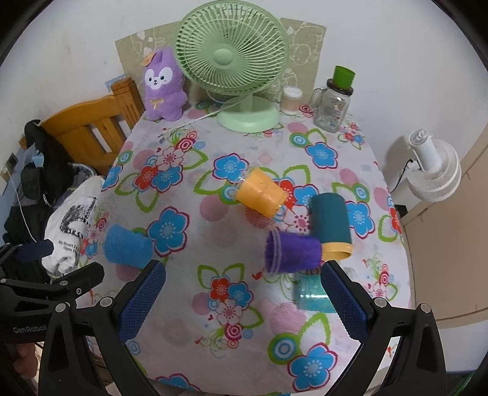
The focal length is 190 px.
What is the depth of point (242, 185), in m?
0.294
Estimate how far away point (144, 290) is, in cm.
8.1
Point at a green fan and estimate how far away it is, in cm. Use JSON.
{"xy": [231, 47], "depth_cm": 22.4}
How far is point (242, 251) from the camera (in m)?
0.306
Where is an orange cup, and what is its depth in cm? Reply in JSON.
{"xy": [258, 191], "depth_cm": 29.3}
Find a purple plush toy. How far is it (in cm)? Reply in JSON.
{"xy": [165, 99], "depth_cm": 42.0}
